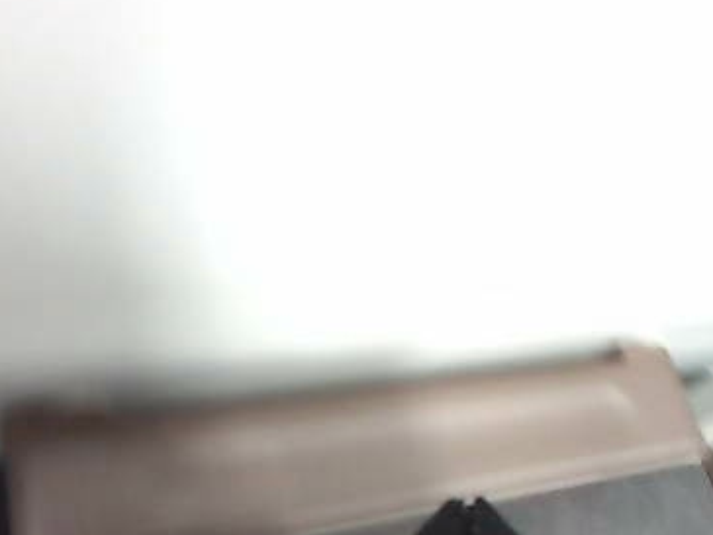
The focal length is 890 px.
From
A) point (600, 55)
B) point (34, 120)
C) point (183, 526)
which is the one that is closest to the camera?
point (183, 526)

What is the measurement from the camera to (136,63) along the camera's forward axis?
18.0 centimetres

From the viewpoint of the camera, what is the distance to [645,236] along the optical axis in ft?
0.634

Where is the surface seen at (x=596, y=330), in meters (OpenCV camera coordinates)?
(0.050, 0.013, 0.181)

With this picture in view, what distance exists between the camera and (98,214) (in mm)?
162

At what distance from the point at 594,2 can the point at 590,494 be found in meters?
0.243

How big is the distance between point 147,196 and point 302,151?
31mm

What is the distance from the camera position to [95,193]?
0.164m

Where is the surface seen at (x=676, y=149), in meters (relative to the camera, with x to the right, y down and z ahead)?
(0.076, -0.028, 0.209)

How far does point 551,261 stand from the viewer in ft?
0.601

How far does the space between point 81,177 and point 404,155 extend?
62 mm

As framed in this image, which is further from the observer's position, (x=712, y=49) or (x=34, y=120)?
(x=712, y=49)

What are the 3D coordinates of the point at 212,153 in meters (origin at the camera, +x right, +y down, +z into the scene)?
(-0.027, -0.021, 0.174)

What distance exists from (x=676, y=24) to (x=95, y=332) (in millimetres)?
166

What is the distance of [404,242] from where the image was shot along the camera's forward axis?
17.6 centimetres

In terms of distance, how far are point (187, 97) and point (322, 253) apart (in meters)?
0.040

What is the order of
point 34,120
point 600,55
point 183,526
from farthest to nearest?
1. point 600,55
2. point 34,120
3. point 183,526

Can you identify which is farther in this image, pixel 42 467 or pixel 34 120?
pixel 34 120

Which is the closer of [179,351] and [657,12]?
[179,351]

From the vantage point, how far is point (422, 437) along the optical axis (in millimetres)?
164

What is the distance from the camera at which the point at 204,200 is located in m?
0.169

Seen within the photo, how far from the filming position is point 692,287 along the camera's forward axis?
190 mm
